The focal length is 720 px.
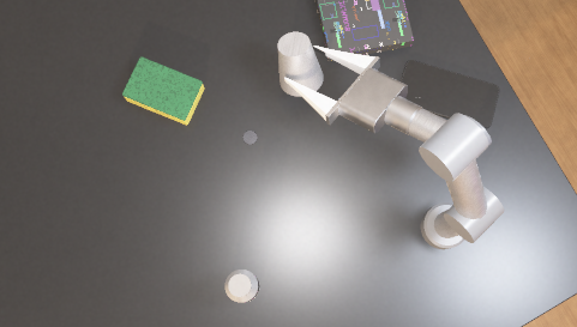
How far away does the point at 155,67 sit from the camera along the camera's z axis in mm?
1101

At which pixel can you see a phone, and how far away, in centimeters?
(450, 92), 112.4 centimeters

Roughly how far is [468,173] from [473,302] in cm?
34.7

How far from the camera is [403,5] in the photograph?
1.13 m

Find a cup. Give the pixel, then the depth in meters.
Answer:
[298, 62], 1.019 meters

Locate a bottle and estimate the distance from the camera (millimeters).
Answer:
(241, 285), 959 millimeters

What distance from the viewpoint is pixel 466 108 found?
1119 millimetres

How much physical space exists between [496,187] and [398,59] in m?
0.25

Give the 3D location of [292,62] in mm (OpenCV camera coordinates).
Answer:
(6, -142, 1020)

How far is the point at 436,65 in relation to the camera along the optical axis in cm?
114.1

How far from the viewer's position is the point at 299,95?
3.502ft

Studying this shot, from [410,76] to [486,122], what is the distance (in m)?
0.14

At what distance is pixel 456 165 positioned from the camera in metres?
0.76

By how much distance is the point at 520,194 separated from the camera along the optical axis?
1103 millimetres

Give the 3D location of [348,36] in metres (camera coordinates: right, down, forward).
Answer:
(0.094, -0.198, 1.120)

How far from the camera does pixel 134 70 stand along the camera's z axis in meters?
1.10
